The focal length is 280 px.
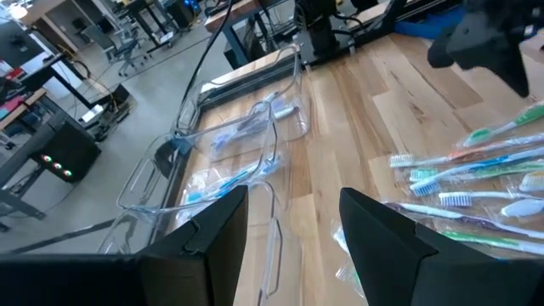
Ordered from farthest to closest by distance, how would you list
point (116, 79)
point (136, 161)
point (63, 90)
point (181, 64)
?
1. point (116, 79)
2. point (181, 64)
3. point (63, 90)
4. point (136, 161)

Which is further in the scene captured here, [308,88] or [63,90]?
[63,90]

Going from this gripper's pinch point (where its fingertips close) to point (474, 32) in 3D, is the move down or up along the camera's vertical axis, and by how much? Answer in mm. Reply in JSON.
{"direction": "up", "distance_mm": 141}

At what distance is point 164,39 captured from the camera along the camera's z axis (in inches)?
205.72

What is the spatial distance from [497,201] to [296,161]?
273 millimetres

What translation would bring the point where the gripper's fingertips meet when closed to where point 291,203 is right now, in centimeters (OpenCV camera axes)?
(1.6, 5.3, 30.1)

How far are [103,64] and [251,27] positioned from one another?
13.591 feet

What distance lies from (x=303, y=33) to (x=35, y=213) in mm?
3381

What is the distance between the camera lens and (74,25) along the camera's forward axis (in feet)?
15.377

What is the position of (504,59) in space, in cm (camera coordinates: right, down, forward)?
(26.4, -10.9, 31.1)

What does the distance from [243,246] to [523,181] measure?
1.028 feet

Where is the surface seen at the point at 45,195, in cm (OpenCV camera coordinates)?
(-257.0, 44.7, 306.0)

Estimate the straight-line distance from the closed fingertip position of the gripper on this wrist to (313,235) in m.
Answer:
0.266

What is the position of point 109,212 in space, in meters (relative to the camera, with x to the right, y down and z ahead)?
(-1.418, 0.496, 2.351)

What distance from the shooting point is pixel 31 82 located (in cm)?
314.6

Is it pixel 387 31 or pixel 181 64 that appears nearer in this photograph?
pixel 387 31

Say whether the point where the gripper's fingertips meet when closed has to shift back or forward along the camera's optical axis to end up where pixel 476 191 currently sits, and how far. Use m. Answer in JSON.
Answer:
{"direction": "forward", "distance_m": 0.185}

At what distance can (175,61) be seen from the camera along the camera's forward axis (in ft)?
15.197

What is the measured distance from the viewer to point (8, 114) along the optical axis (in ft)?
8.976

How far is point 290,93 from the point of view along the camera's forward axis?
0.625 m

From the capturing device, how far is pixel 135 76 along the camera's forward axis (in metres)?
5.046

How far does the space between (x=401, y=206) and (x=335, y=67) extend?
0.398 m

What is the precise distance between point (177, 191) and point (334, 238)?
346mm

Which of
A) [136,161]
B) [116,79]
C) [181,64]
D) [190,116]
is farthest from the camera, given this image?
[116,79]

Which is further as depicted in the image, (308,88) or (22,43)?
(22,43)

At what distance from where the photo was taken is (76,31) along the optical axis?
4696 mm

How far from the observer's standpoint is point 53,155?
9.267 feet
